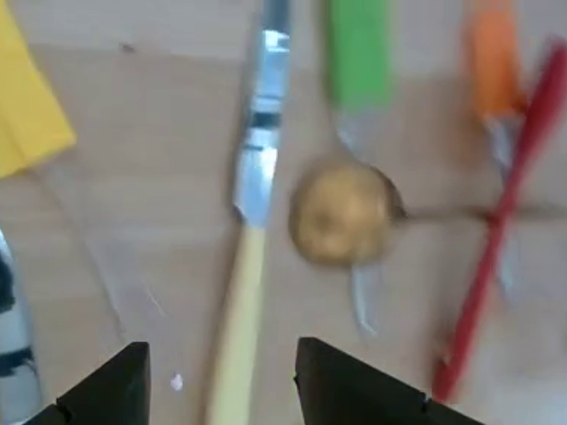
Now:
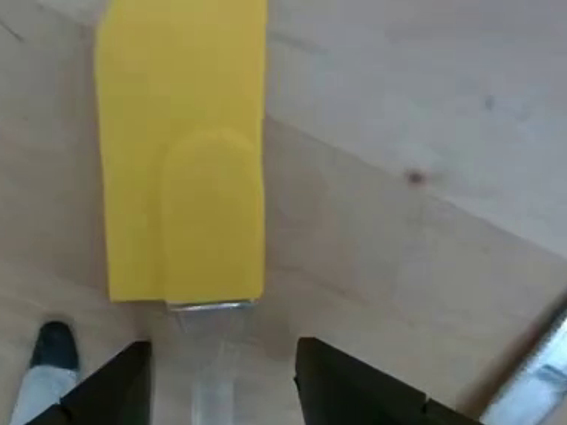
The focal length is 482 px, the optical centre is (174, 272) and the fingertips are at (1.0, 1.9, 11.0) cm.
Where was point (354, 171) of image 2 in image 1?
[92, 56]
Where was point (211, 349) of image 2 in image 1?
[72, 190]
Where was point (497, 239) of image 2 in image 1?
[191, 65]
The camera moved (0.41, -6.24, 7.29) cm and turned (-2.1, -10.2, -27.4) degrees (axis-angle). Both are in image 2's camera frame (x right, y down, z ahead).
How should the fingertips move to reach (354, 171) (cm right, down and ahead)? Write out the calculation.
Same point in image 1: (92, 56)
Lens distortion: small
With the camera's turn undone = (92, 56) rotated by (2.1, 10.2, 27.4) degrees = (290, 40)
Disparity in y = 40 − 171 = -131 px
Pixels from centre = 40 − 272 = -232 px
Depth = (focal length × move down − pixels from centre × move ahead) / disparity = (482 × (-6.24) − (-232) × 7.29) / (-131) = (-3007.68 − (-1691.28)) / (-131) = -1316.4 / (-131) = 10.0 cm
Right of the camera = (x − centre x) × depth / focal length = (354 − 174) × 10.0 / 482 = 3.7 cm
Down from the camera = (y − centre y) × depth / focal length = (171 − 272) × 10.0 / 482 = -2.1 cm
Offset = (right, down, depth) − fingertips = (3.7, -2.1, 10.0) − (1.0, 1.9, 11.0) = (2.7, -4.0, -1.0) cm
If I closed now, would that point be between the fingertips? no
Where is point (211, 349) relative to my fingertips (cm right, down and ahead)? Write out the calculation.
Same point in image 1: (72, 190)
Lens distortion: small
With the camera's turn undone = (72, 190) rotated by (2.1, 10.2, 27.4) degrees = (208, 156)
Disparity in y = 156 − 349 = -193 px
Pixels from centre = 156 − 272 = -116 px
Depth = (focal length × move down − pixels from centre × move ahead) / disparity = (482 × (-6.24) − (-116) × 7.29) / (-193) = (-3007.68 − (-845.64)) / (-193) = -2162.04 / (-193) = 11.2 cm
Right of the camera = (x − centre x) × depth / focal length = (211 − 174) × 11.2 / 482 = 0.9 cm
Down from the camera = (y − centre y) × depth / focal length = (349 − 272) × 11.2 / 482 = 1.8 cm
Offset = (right, down, depth) − fingertips = (0.9, 1.8, 11.2) − (1.0, 1.9, 11.0) = (-0.1, -0.1, 0.2) cm
If I closed now, would that point be between the fingertips? yes
